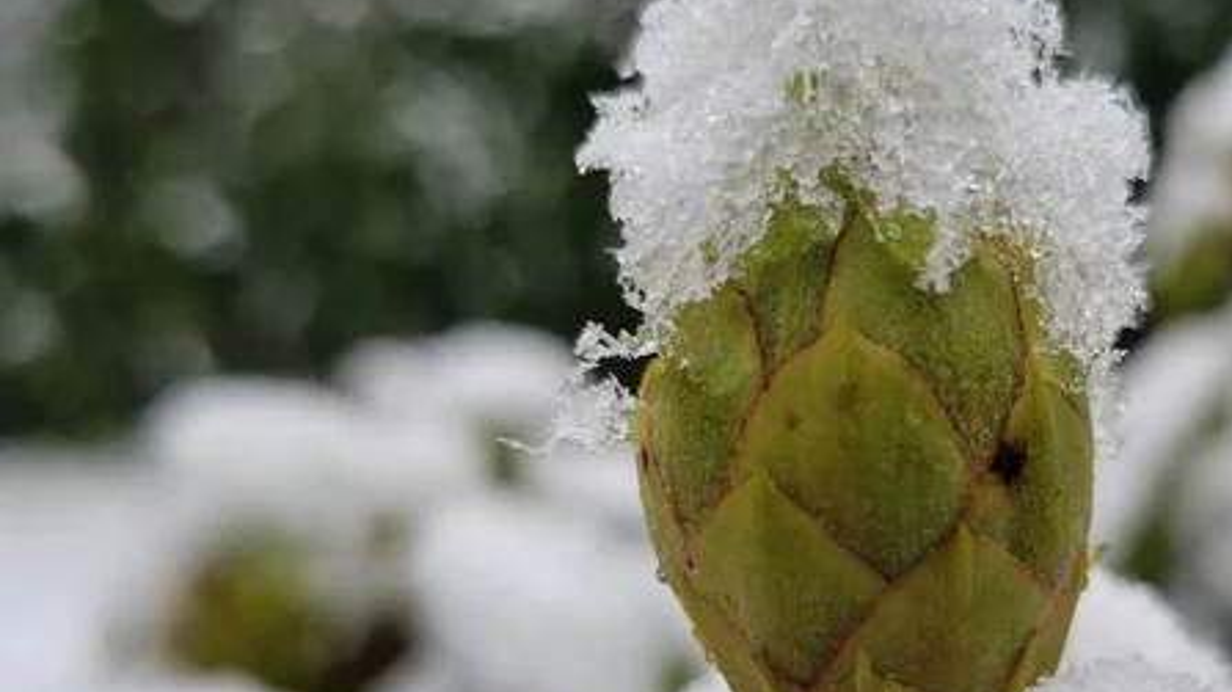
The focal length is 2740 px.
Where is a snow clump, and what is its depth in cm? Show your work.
Pixel: (869, 84)
Edges: (649, 12), (1145, 172)
Size in the image = √((1145 − 649)² + (172 − 12)²) = 521 px
Real size ≈ 2.4 cm
Distance = focal length × real size / size in the image = 2740 × 2.4 / 521 = 12.6 cm
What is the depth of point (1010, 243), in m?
0.12
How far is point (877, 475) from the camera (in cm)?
11.9
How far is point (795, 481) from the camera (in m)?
0.12
